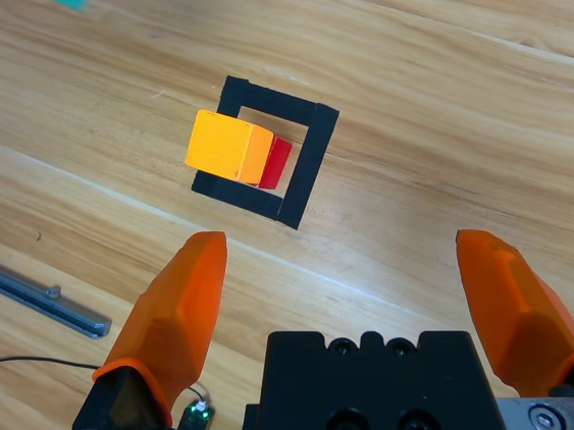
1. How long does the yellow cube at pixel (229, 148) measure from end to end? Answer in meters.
0.053
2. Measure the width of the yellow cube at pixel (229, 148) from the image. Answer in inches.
1.5
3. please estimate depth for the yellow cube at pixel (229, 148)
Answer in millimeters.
255
